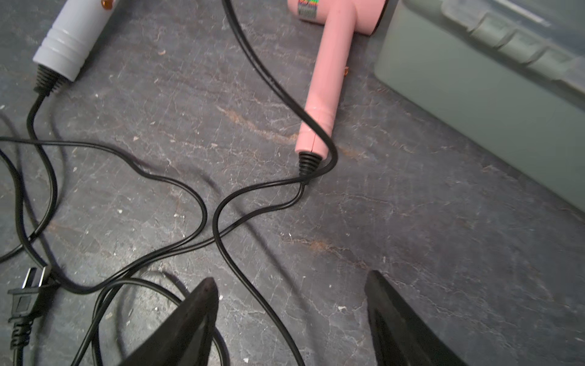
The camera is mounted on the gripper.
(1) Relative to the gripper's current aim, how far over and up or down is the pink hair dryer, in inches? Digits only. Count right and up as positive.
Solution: +2.4, +5.3
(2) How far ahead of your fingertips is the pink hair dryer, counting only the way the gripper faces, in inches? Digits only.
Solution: 8.2
